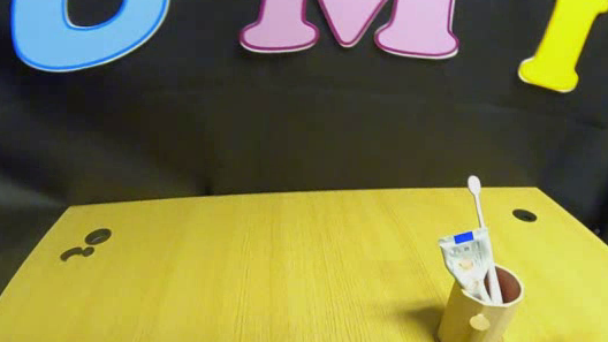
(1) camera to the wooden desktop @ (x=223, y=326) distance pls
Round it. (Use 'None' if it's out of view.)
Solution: ~40 cm
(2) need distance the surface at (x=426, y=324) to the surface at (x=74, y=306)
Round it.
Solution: ~49 cm
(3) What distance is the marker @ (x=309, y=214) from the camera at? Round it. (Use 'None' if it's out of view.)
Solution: None
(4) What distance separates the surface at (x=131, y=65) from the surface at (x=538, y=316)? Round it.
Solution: ~71 cm
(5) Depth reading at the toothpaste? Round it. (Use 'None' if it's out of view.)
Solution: ~30 cm
